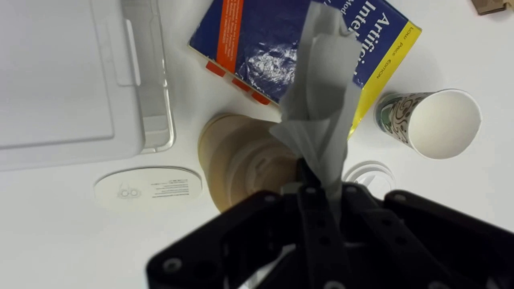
> Do you know how wide the patterned paper cup is?
a) 1.9 cm
b) 3.8 cm
c) 7.7 cm
d) 0.9 cm
c
> Which one is more distant from the lens: the crumpled paper towel or the patterned paper cup?
a) the crumpled paper towel
b) the patterned paper cup
b
